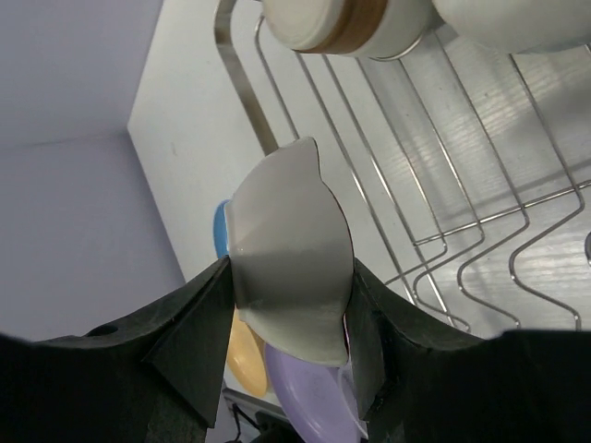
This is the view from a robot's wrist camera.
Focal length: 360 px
How far does the camera sit from the spot at pixel (153, 298)? Report lengths in cm. A rough figure will do.
Answer: 89
How far does the camera sit from the spot at pixel (414, 202)? Report lengths in cm. A rough figure will do.
Answer: 31
How far does the camera sit from the spot at pixel (339, 273)? Report lengths in cm. A rough figure will do.
Answer: 13
